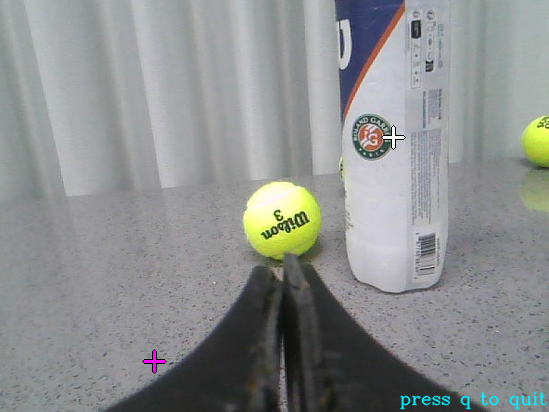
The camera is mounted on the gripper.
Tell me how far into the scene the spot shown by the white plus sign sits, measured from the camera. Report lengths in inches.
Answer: roughly 11.3 inches
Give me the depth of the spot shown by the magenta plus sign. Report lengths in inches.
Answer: roughly 11.2 inches
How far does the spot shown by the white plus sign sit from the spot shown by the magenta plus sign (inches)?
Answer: roughly 8.0 inches
